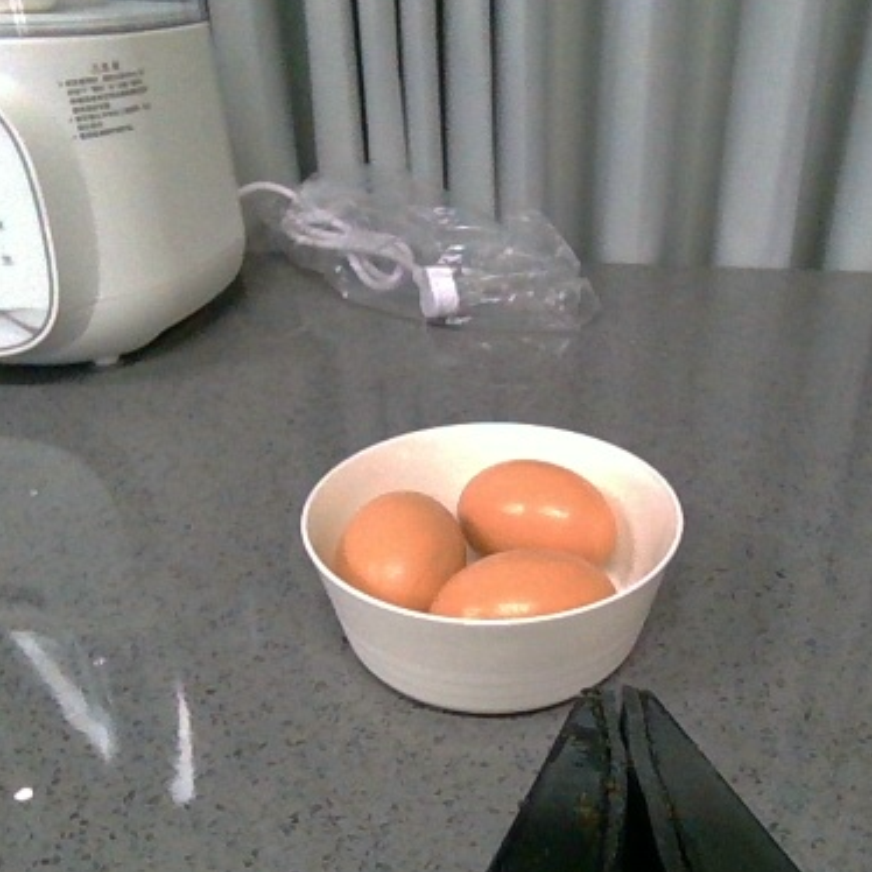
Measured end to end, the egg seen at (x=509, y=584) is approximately 1.9 inches.
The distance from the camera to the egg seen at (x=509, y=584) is 10.4 inches.
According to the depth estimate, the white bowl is 10.1 inches from the camera.
